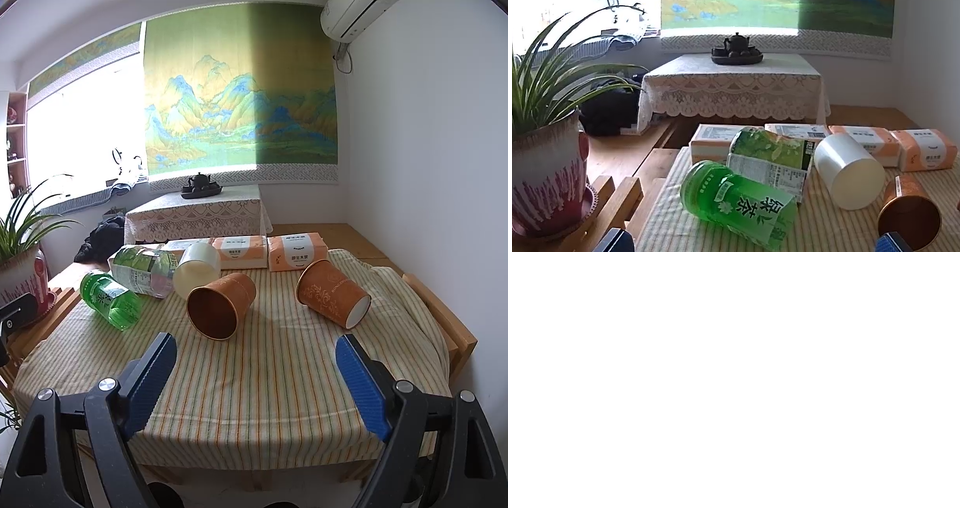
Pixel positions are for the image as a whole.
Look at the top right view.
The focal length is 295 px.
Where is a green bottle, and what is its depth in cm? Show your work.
Position in the image: (739, 205)
Edge pixels: (726, 228), (748, 178)
Span in pixels = sqrt((748 - 726)^2 + (228 - 178)^2) = 55 px
True span: about 5.8 cm
Depth = focal length * true span / span in pixels = 295 * 5.8 / 55 = 31.1 cm
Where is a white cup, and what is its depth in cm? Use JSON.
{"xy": [850, 172], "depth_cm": 34.2}
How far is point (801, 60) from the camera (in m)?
1.46
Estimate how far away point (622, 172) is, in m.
1.04
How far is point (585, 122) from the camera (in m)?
1.34
